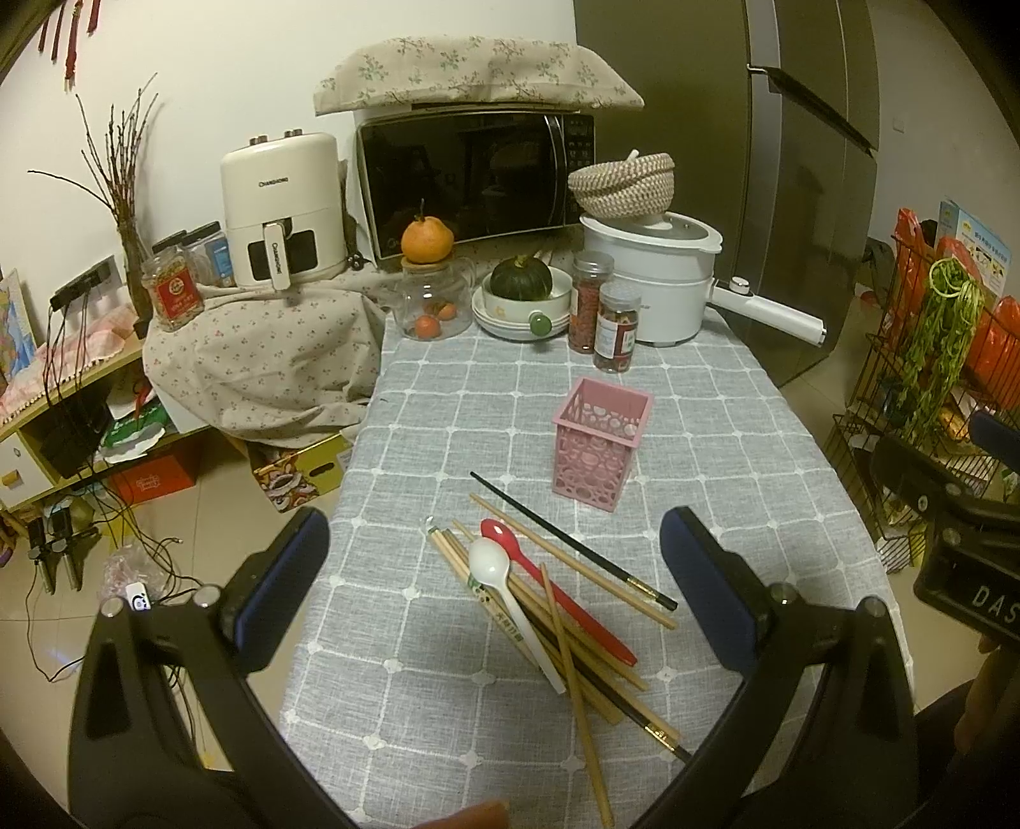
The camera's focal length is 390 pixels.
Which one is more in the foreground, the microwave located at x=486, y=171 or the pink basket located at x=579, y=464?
That's the pink basket.
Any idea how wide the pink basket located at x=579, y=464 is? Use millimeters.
69mm, roughly.
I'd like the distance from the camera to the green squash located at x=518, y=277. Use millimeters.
About 575mm.
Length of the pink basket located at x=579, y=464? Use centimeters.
Maybe 11.5cm.
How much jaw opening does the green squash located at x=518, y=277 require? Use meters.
0.097m wide.
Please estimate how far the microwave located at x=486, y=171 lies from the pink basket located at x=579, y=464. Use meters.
approx 0.524m
